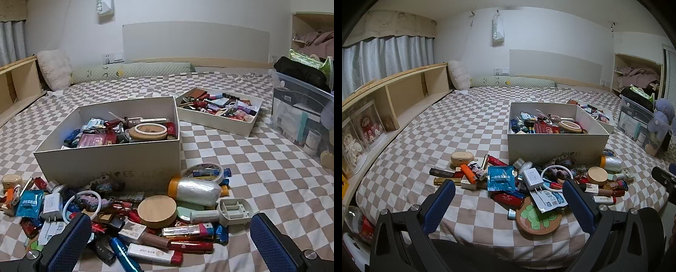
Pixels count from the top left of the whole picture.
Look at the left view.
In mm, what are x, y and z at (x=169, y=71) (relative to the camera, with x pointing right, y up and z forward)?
(18, 451, 1253)

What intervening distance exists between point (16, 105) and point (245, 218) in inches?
55.22

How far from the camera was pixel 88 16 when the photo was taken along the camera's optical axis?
1128 millimetres

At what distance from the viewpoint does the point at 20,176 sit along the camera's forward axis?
0.36m

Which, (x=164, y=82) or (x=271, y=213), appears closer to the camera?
(x=271, y=213)

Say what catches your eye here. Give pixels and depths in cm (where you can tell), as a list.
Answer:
- silver-wrapped bottle (196, 191): 29.8 cm
- blue tube (126, 257): 22.8 cm
- clear storage bin (322, 122)
- round wooden lid (157, 211): 28.7 cm

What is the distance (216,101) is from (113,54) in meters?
0.96

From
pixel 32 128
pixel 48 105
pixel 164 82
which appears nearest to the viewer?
pixel 32 128

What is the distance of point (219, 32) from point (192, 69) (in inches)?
15.05

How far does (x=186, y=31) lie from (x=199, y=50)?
0.601 feet

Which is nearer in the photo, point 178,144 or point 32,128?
point 178,144

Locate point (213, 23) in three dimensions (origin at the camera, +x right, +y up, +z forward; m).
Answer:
(0.338, 0.866, 1.205)

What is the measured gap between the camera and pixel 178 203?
319 millimetres

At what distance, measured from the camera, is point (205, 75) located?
119.3cm

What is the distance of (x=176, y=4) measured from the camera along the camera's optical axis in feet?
3.71

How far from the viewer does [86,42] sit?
123.5 cm

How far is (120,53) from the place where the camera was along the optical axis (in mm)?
1308

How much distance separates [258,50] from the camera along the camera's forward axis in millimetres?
1302
